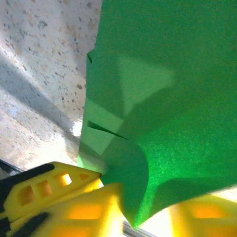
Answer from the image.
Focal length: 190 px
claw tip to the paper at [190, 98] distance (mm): 49
